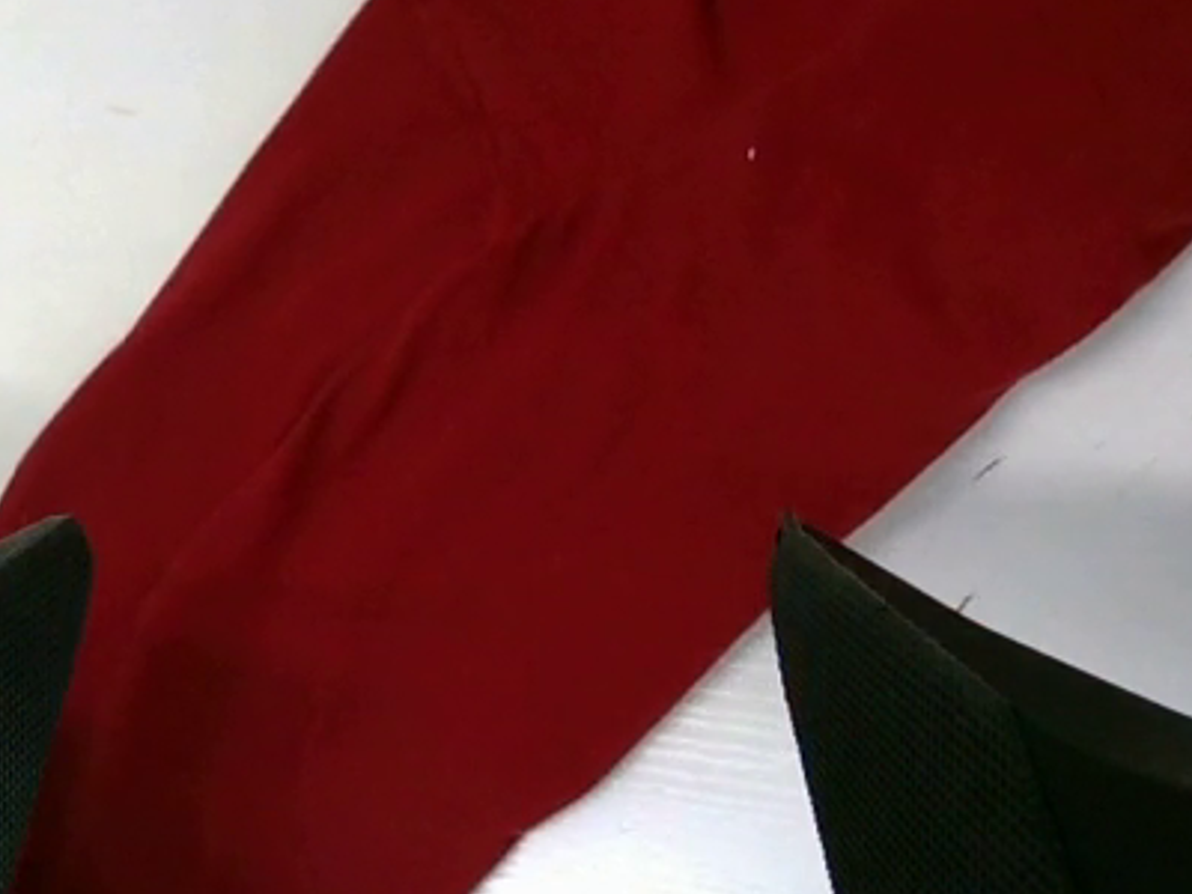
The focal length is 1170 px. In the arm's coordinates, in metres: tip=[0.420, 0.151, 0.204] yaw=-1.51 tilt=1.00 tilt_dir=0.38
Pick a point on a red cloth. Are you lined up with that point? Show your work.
Red cloth: pixel (818, 40)
Spot straight below the gripper: (743, 502)
Gap right in the picture ≈ 0.021 m
Gap up in the picture ≈ 0.118 m
Picture right, in the arm's axes = (cos(yaw), sin(yaw)) = (cos(-1.51), sin(-1.51)) = (0.061, -0.998)
Picture up, in the arm's axes = (-sin(yaw), cos(yaw)) = (0.998, 0.061)
Move = gap right · picture right + gap up · picture up = 0.021 · (0.061, -0.998) + 0.118 · (0.998, 0.061) = (0.119, -0.014) m
Goal = tip + move = (0.420, 0.151) + (0.119, -0.014) = (0.539, 0.137) m
Distance to move = √(0.119² + (-0.014)²) = 0.120 m
Lined up (within 0.02 m)? 0.120 ≥ 0.02, so no
